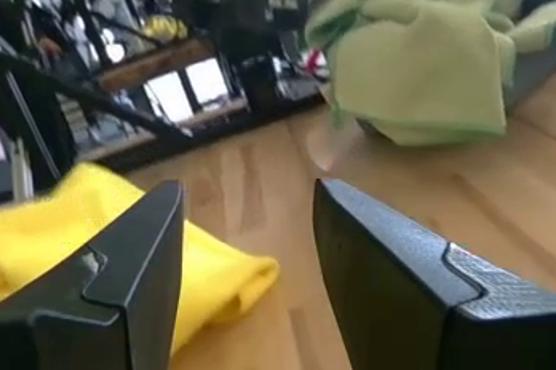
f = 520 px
* **axial distance tip to the yellow towel located at (10, 246):** 17.4 cm
* **horizontal and vertical TCP correction for the yellow towel located at (10, 246):** 13.6 cm left, 12.9 cm down
